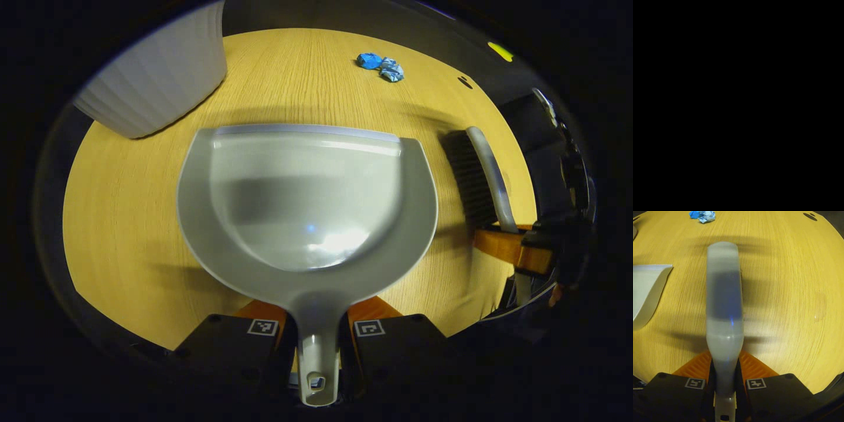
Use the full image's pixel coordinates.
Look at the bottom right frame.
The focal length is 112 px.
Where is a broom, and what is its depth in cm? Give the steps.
Pixel: (725, 297)
Endpoints: (706, 334), (743, 333)
Span in pixels = √((743 − 706)² + (334 − 333)²) = 37 px
Actual span ≈ 3.5 cm
Distance = focal length × actual span ÷ span in pixels = 112 × 3.5 ÷ 37 = 10.6 cm
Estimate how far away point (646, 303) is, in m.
0.134
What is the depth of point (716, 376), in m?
0.093
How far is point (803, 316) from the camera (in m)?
0.134
